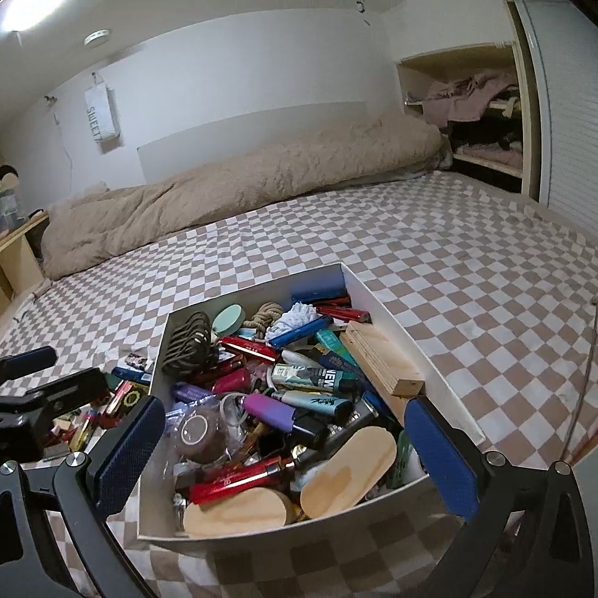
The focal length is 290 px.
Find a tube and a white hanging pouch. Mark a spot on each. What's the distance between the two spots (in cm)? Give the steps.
Tube: at (320, 378), depth ≈ 26.3 cm
White hanging pouch: at (102, 121), depth ≈ 83.7 cm
Gap in the image plane ≈ 126.0 cm
Depth gap = 83.7 − 26.3 = 57.4 cm
Straight-line distance = √(gap in the image plane² + depth gap²) = √(126.0² + 57.4²) = 138.5 cm
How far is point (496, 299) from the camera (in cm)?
40.1
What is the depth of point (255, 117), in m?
1.08
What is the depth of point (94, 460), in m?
0.06
